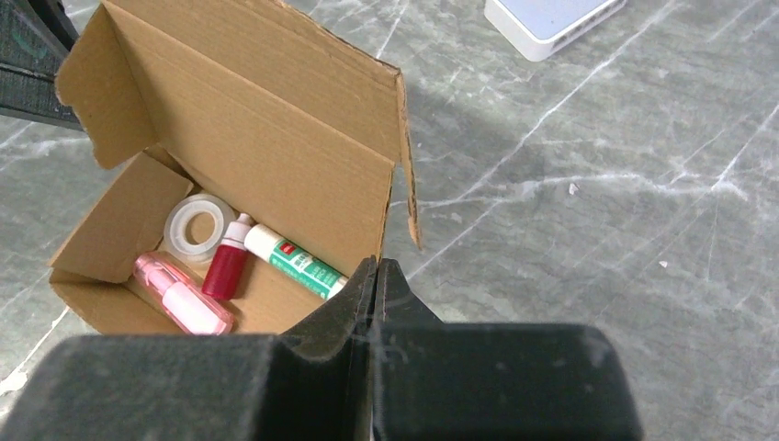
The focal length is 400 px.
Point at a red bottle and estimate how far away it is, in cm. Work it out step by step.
Pixel: (225, 266)
Endpoints: (215, 299), (246, 214)
Size in the image = √((246 - 215)² + (299 - 214)²) = 90 px
Real size ≈ 5.9 cm
Depth = focal length · real size / size in the image = 400 · 5.9 / 90 = 26.2 cm
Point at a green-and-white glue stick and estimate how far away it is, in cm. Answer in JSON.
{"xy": [299, 262], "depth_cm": 24.7}
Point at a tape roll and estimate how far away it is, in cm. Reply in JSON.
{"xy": [196, 225], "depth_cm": 28.1}
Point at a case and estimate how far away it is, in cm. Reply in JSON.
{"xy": [551, 18], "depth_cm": 29.9}
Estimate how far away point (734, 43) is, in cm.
30.9
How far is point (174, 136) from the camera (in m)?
0.232
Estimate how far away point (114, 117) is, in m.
0.209
